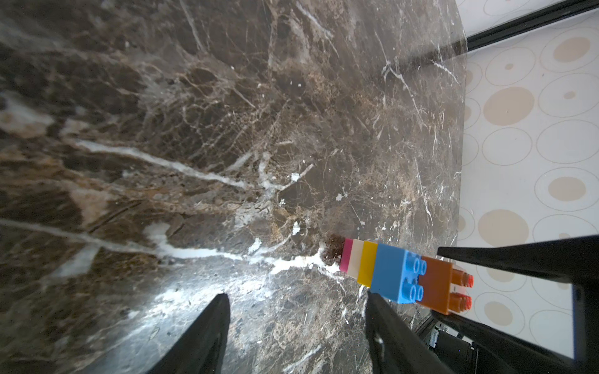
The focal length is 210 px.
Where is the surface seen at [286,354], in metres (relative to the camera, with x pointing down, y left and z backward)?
(0.128, 0.008, -0.170)

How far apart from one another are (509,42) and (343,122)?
0.801m

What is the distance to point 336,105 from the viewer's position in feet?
0.673

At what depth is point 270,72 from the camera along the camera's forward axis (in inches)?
5.95

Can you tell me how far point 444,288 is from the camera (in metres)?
0.143

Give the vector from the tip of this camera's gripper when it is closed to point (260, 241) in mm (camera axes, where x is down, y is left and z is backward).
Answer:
(-14, 25, -54)

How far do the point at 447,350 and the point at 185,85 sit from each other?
1.849 ft

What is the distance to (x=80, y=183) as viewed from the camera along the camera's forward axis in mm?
87

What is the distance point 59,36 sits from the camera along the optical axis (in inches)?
3.24

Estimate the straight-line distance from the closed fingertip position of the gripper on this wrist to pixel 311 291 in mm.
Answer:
101

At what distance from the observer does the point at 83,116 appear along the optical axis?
8.7cm

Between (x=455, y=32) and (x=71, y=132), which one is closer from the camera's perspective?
(x=71, y=132)

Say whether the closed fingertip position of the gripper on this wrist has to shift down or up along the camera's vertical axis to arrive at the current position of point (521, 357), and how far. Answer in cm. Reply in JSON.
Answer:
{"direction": "down", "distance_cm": 3.6}

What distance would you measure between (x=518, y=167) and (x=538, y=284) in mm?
292

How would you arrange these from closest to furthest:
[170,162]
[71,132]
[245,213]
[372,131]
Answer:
[71,132] → [170,162] → [245,213] → [372,131]

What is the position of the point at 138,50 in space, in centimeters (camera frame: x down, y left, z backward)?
(-6.1, 7.5, -9.9)

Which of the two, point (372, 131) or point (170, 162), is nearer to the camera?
point (170, 162)

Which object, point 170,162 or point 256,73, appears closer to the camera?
point 170,162

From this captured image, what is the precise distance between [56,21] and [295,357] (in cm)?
23.7

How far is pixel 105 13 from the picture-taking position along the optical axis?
91 millimetres

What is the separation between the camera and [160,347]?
0.358ft

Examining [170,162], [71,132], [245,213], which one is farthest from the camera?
[245,213]

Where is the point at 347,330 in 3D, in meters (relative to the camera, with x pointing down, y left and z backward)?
(0.148, -0.057, -0.231)

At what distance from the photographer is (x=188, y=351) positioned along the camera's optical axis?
0.208ft

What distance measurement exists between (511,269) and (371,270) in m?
0.083

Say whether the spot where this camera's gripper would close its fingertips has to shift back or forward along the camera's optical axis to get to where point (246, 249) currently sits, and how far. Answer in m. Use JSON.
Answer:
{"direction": "forward", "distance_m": 0.047}

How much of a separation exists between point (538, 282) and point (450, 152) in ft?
1.298
